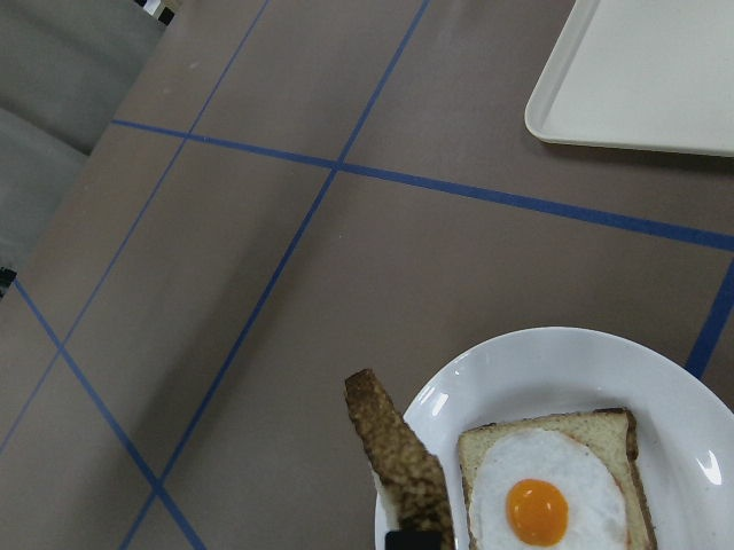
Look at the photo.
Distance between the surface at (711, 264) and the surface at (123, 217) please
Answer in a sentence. In the real scene, the surface at (711, 264) and the surface at (123, 217) are separated by 0.877 metres, point to point.
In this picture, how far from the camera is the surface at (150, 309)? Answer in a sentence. In this image, the depth of the surface at (150, 309) is roughly 0.731 metres.
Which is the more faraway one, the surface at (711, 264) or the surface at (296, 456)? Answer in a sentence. Between the surface at (711, 264) and the surface at (296, 456), the more distant from the lens is the surface at (296, 456).
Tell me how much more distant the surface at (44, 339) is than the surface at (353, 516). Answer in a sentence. Along the optical axis, the surface at (44, 339) is offset behind the surface at (353, 516) by 0.510 metres.
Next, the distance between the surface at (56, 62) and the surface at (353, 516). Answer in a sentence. Taking depth into account, the surface at (56, 62) and the surface at (353, 516) are 1.051 metres apart.
